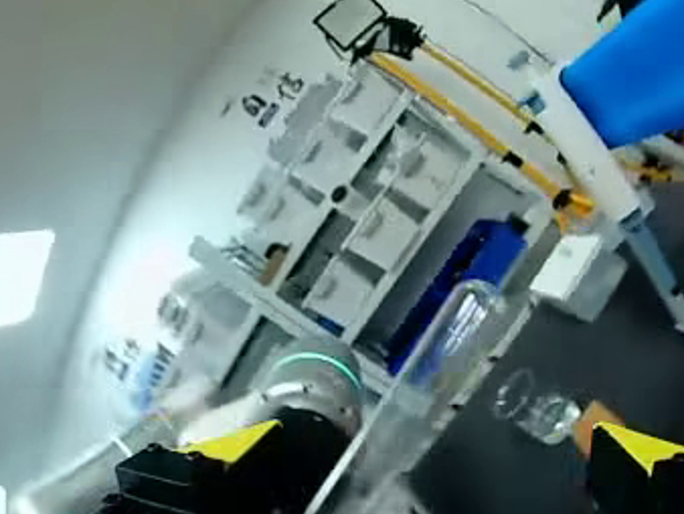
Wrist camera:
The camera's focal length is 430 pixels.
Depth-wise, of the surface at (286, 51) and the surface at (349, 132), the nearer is the surface at (349, 132).
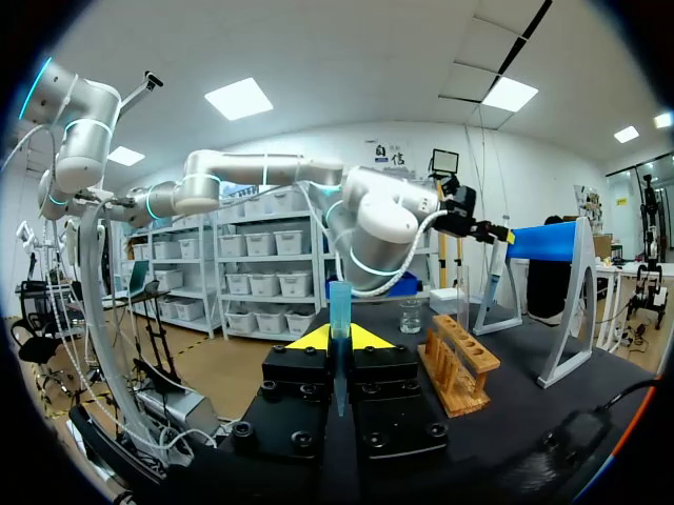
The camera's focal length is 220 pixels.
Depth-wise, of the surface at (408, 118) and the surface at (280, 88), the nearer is the surface at (280, 88).
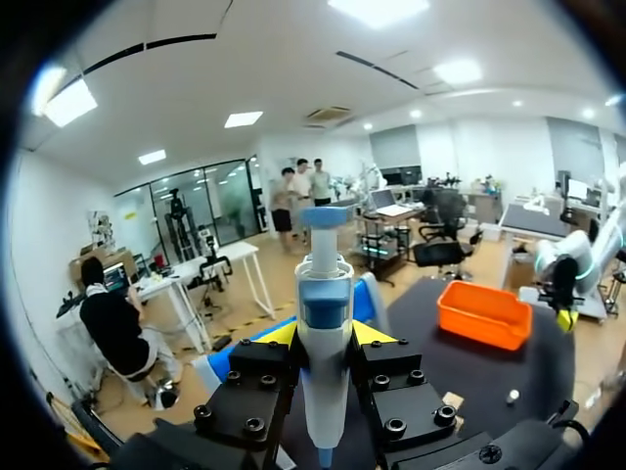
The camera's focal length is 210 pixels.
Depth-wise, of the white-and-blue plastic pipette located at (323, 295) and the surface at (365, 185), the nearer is the white-and-blue plastic pipette located at (323, 295).
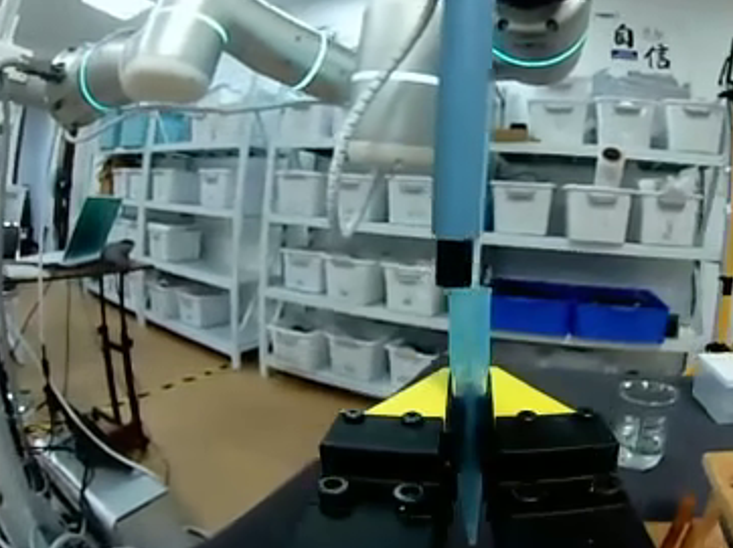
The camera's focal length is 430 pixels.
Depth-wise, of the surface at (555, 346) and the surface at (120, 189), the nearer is the surface at (555, 346).
